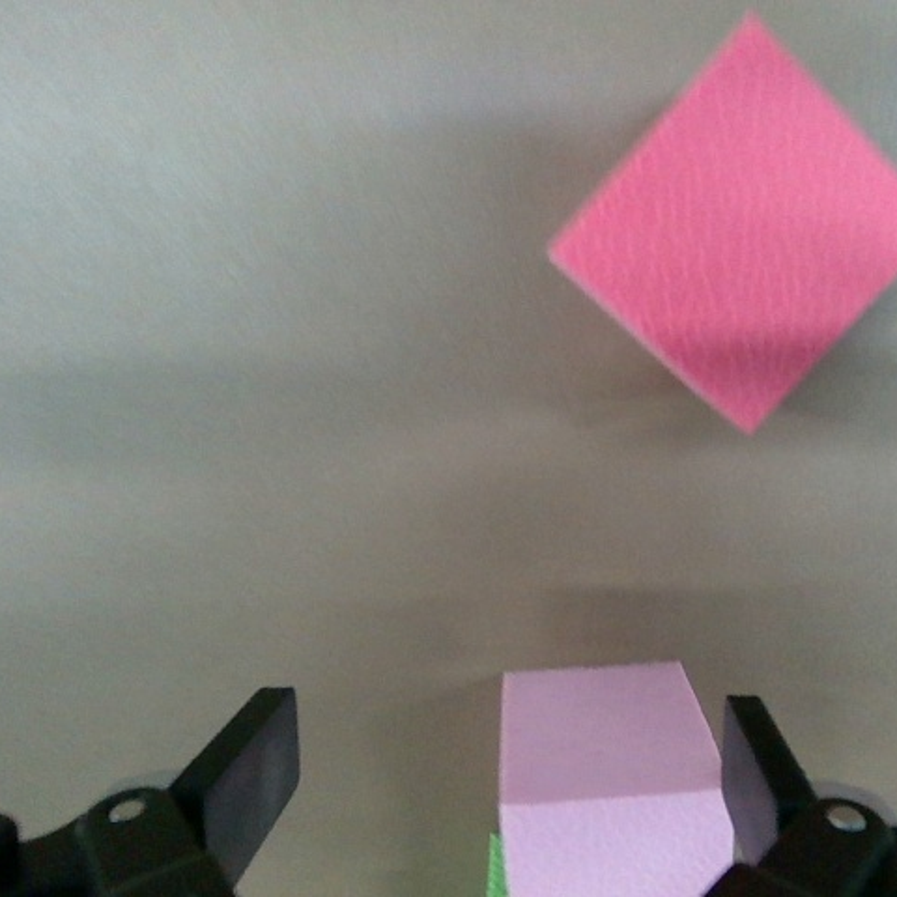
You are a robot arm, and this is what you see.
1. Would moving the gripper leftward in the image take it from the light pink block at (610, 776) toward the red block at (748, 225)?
No
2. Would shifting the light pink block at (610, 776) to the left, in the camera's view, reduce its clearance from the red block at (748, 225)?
No
